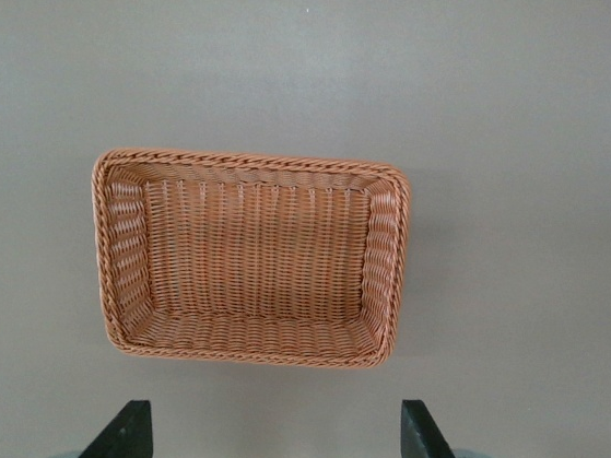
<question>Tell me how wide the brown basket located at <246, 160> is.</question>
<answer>Approx. 23.8 centimeters.</answer>
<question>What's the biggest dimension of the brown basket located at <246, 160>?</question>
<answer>Approx. 34.1 centimeters.</answer>
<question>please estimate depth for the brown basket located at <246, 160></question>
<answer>Approx. 44.5 centimeters.</answer>
